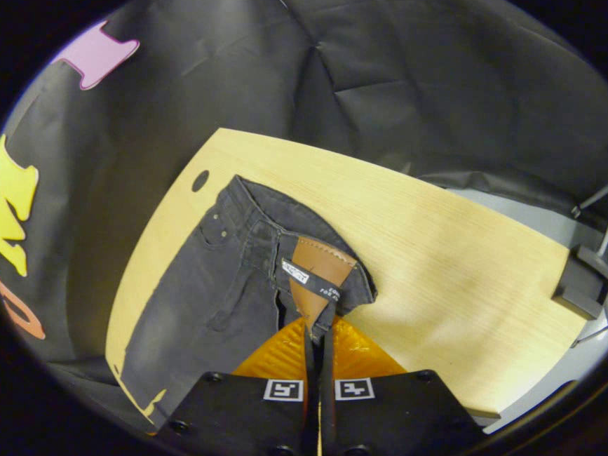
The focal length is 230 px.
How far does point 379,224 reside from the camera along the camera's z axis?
0.597 feet

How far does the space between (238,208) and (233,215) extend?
0.01 m

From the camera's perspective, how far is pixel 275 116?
0.47 meters

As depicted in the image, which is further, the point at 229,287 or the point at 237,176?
the point at 237,176

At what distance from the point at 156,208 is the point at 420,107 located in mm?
788

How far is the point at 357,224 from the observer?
0.19m

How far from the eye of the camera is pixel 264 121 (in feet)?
1.54

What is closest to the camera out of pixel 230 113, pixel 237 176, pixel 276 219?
pixel 276 219

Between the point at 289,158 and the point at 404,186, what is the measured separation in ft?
0.51

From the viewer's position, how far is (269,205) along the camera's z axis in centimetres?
24.4

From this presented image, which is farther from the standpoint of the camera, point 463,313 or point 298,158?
point 298,158

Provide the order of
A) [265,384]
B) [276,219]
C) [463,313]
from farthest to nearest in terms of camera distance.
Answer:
[276,219], [463,313], [265,384]

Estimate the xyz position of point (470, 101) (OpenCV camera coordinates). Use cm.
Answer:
(42.2, -37.2, 36.8)

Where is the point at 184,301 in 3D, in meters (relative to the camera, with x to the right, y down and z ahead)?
(-0.169, 0.116, 0.269)

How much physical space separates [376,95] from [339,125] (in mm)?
168

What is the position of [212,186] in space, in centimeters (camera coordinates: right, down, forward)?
(-15.5, -7.7, 35.0)

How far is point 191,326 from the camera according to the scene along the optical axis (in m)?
0.24

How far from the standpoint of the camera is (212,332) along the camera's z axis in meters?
0.22

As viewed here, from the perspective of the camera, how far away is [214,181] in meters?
0.36

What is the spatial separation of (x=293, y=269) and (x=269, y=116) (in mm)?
459

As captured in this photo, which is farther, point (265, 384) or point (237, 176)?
point (237, 176)

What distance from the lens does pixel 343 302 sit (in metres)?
0.15

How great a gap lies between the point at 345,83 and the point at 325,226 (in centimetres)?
54.8
